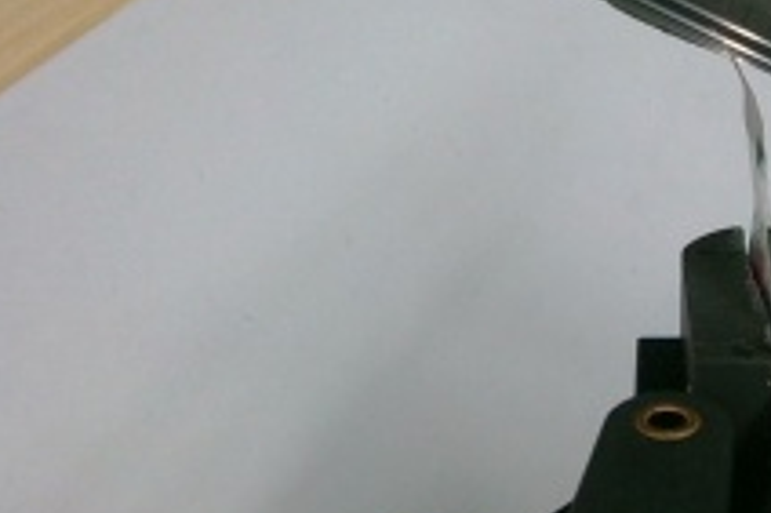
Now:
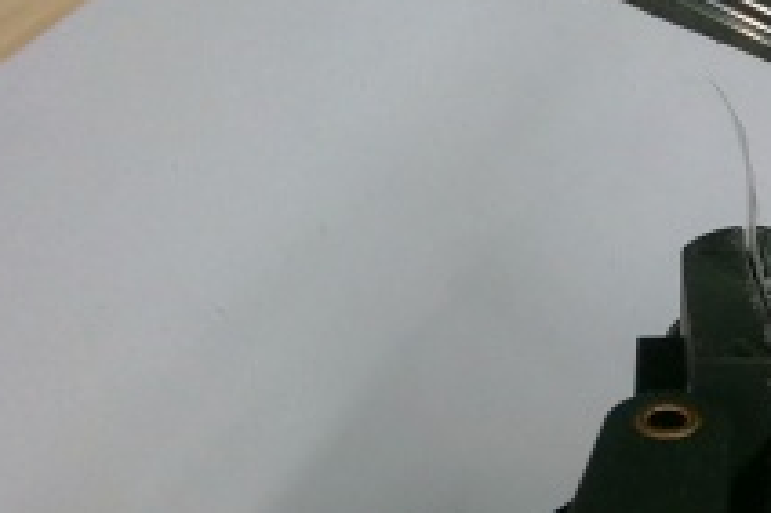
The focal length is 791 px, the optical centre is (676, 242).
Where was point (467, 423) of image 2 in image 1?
[496, 427]
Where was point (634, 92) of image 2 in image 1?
[649, 106]
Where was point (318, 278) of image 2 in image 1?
[344, 285]
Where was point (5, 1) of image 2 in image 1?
[26, 17]
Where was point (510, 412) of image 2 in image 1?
[538, 416]
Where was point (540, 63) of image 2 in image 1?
[556, 77]
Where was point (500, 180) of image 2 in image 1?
[521, 189]
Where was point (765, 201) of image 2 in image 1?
out of view
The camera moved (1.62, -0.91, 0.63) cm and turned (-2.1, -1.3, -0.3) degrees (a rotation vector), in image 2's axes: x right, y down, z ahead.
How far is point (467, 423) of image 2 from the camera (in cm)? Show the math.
In image 1: (496, 427)
Lens distortion: small
With the camera's turn undone = (496, 427) rotated by (2.1, 1.3, 0.3) degrees = (515, 395)
Disparity in x = 515 - 467 = 48 px
Pixels from centre = 515 - 676 = -161 px
Depth = (focal length * move right - pixels from centre * move ahead) / disparity = (791 * 1.62 - (-161) * 0.63) / 48 = (1281.42 - (-101.43)) / 48 = 1382.85 / 48 = 28.8 cm
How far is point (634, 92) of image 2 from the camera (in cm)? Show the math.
In image 1: (649, 106)
Lens distortion: small
With the camera's turn undone = (649, 106) rotated by (2.1, 1.3, 0.3) degrees = (668, 76)
Disparity in x = 668 - 634 = 34 px
Pixels from centre = 668 - 676 = -8 px
Depth = (focal length * move right - pixels from centre * move ahead) / disparity = (791 * 1.62 - (-8) * 0.63) / 34 = (1281.42 - (-5.04)) / 34 = 1286.46 / 34 = 37.8 cm
